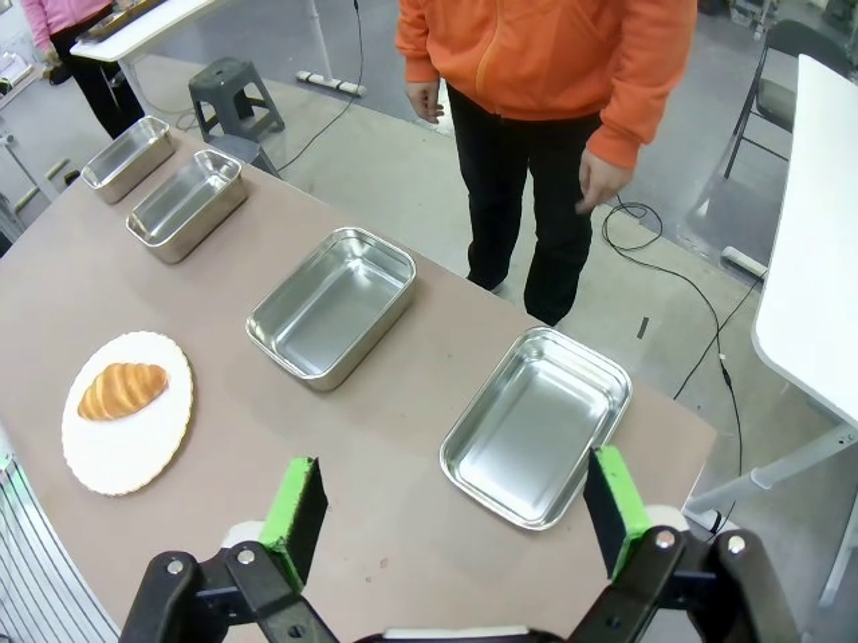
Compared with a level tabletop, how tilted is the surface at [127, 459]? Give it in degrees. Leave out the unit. 7
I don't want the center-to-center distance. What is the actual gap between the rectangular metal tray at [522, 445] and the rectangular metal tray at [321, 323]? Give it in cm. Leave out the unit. 12.4
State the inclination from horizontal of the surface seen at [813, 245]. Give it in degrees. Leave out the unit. 1
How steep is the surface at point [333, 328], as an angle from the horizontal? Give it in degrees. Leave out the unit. 2
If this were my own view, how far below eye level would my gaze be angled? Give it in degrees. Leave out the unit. 59
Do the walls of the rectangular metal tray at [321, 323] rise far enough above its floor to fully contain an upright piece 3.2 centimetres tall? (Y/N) Y
